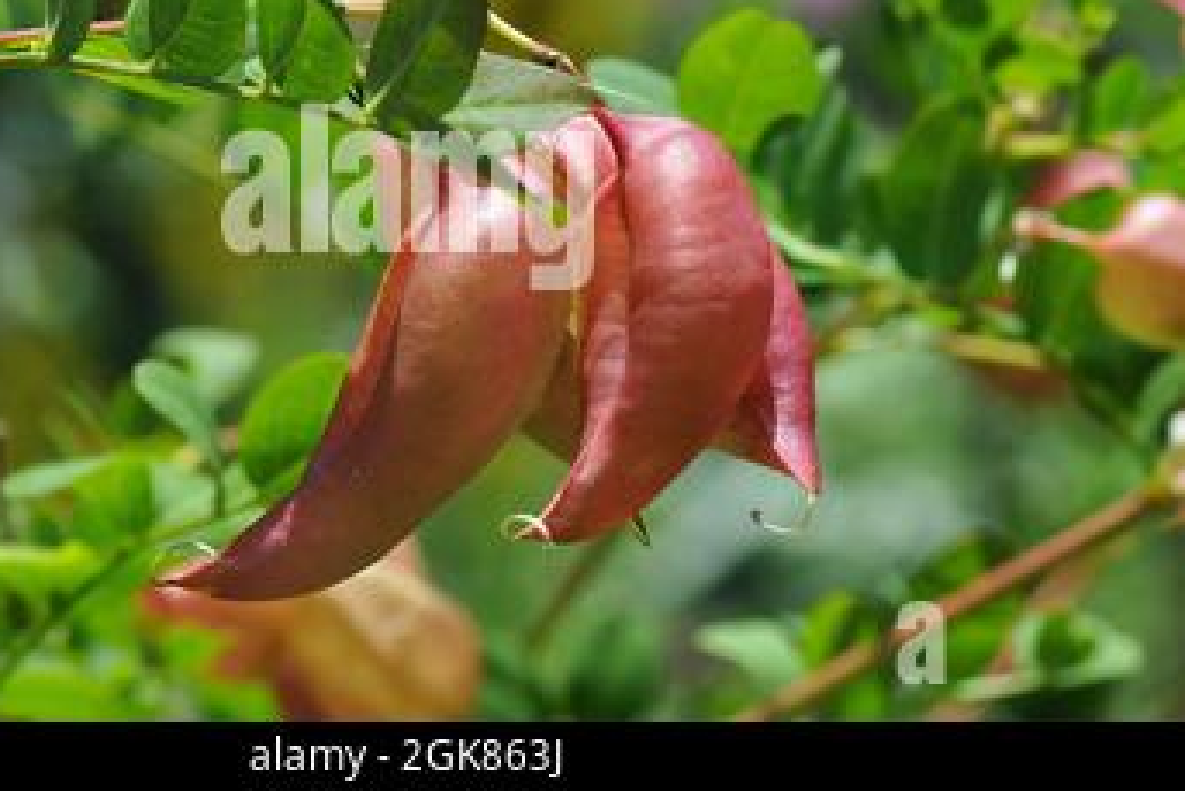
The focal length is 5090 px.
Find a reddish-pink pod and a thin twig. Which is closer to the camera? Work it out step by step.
Reddish-pink pod: pixel (409, 402), depth ≈ 46.4 cm
Thin twig: pixel (972, 599), depth ≈ 60.6 cm
Depths: 46.4 < 60.6
Closer to the camera: reddish-pink pod
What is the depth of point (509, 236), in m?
0.47
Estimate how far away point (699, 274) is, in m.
0.46
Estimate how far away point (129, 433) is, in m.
0.60
